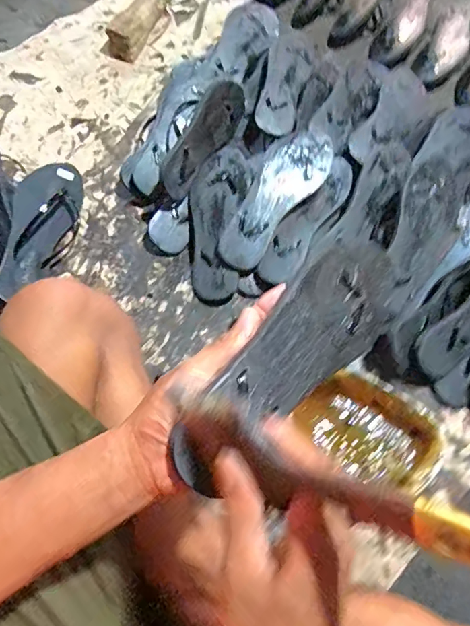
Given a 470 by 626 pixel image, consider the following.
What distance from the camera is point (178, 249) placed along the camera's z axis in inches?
28.40

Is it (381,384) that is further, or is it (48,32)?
(48,32)

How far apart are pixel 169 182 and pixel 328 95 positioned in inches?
12.78

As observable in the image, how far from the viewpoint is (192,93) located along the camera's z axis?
0.735 m

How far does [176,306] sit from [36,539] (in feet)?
1.390

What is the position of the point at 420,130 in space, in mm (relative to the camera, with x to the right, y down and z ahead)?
(295, -290, 740)

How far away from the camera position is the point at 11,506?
0.978 ft

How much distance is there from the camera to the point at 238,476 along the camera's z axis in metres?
0.262

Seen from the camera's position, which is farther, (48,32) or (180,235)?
(48,32)

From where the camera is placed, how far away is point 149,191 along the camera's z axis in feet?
2.445

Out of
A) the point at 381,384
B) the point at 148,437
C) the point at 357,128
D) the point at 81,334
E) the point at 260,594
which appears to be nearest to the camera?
the point at 260,594

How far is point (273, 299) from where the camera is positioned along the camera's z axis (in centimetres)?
33.7

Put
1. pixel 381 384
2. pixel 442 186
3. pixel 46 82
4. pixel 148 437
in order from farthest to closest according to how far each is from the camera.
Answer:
pixel 46 82 → pixel 442 186 → pixel 381 384 → pixel 148 437

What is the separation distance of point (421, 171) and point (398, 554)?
49.8 cm

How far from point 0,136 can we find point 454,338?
0.793 metres

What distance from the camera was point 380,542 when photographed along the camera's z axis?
575 mm

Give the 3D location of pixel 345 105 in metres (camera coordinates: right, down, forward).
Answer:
(0.184, -0.348, 0.779)

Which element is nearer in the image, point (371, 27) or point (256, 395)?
point (256, 395)

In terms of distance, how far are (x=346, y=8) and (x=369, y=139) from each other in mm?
405

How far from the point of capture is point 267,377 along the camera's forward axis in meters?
0.325

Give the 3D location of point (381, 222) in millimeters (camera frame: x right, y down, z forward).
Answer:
(215, -133, 683)

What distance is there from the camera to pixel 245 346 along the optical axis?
321 millimetres

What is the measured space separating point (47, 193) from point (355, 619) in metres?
0.670
